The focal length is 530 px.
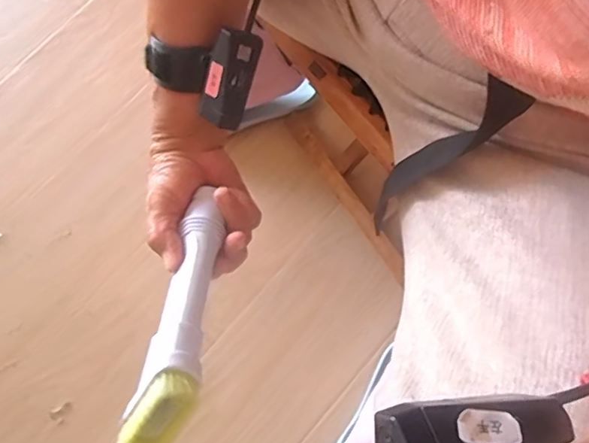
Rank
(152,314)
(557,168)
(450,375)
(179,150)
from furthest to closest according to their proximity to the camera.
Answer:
(152,314) → (179,150) → (557,168) → (450,375)

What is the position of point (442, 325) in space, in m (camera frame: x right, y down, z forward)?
(0.088, 0.062, 0.309)

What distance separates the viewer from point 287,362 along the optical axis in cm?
70.0

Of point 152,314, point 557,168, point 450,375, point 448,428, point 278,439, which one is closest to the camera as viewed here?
point 448,428

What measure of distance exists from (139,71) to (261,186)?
0.267 metres

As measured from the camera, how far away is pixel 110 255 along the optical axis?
2.482 ft

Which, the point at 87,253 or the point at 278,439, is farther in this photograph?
the point at 87,253

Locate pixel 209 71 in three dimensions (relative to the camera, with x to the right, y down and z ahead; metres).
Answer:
(-0.062, -0.111, 0.401)

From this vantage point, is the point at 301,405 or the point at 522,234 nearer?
the point at 522,234

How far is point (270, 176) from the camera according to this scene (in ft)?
2.498

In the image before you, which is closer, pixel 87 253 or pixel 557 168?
pixel 557 168

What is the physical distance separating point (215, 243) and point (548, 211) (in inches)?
9.60

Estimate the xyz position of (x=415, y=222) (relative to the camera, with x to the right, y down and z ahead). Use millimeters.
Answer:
(87, 1, 373)

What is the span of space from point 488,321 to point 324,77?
295mm

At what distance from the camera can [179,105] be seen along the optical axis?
1.441ft

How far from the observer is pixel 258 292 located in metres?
0.717

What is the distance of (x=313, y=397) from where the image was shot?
68.6 cm

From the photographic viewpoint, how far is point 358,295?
0.713 metres

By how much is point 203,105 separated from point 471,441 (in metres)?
0.319

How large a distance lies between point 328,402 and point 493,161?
0.454 m

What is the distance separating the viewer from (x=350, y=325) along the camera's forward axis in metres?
0.706

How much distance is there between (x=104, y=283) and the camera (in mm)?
746

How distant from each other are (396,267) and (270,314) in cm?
18.0
